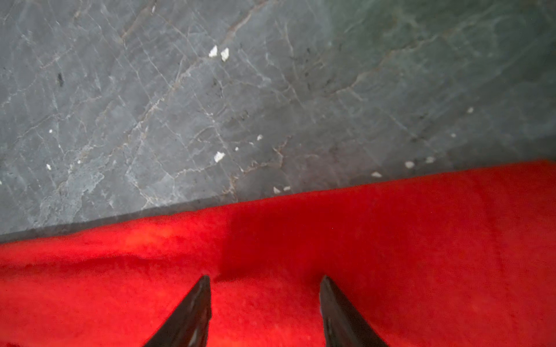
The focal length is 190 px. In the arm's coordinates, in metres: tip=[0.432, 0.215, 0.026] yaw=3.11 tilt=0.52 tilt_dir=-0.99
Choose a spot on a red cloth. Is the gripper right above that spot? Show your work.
Red cloth: pixel (435, 249)
Spot straight below the gripper: (271, 272)
Gap right in the picture ≈ 0.071 m
Gap up in the picture ≈ 0.021 m
Picture right, in the arm's axes = (cos(yaw), sin(yaw)) = (cos(3.11), sin(3.11)) = (-1.000, 0.032)
Picture up, in the arm's axes = (-sin(yaw), cos(yaw)) = (-0.032, -1.000)
Move = gap right × picture right + gap up × picture up = 0.071 × (-1.000, 0.032) + 0.021 × (-0.032, -1.000) = (-0.072, -0.019) m
Goal = tip + move = (0.432, 0.215) + (-0.072, -0.019) = (0.360, 0.196) m
Distance to move = √((-0.072)² + (-0.019)²) = 0.074 m
Lined up (within 0.02 m)? 0.074 ≥ 0.02, so no
